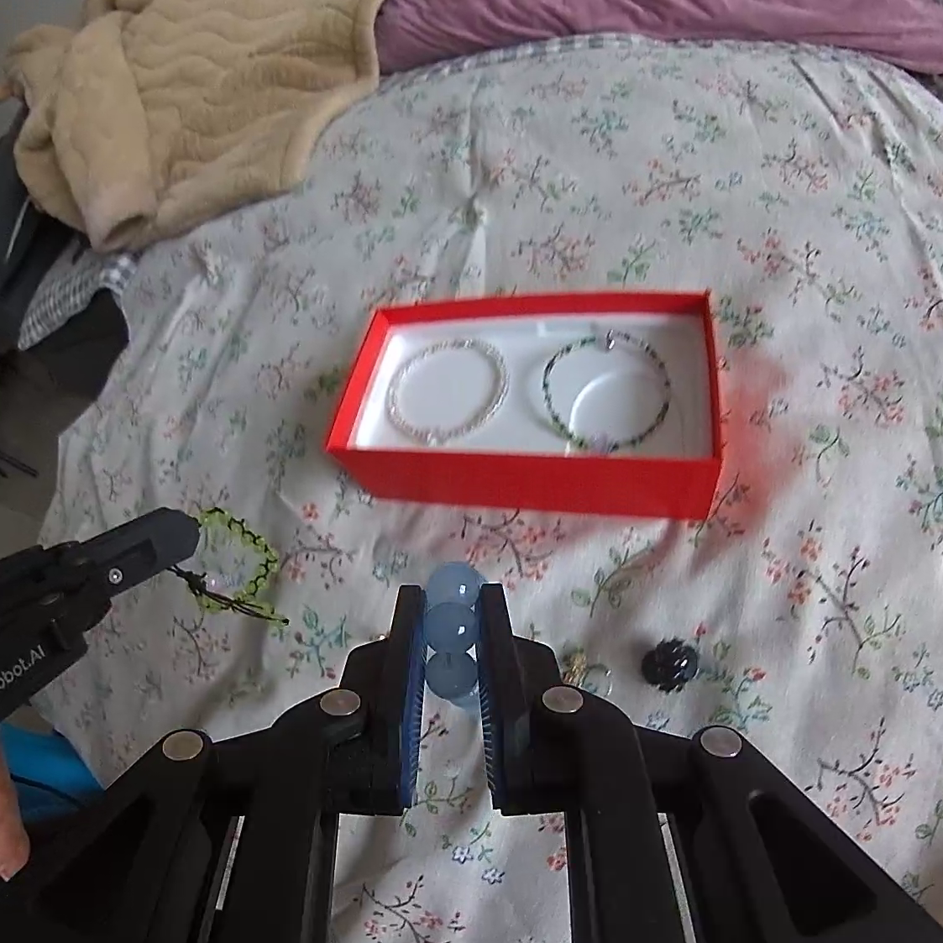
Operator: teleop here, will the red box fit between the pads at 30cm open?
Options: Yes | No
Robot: Yes
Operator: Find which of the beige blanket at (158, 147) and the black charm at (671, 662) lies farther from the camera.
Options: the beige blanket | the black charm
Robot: the beige blanket
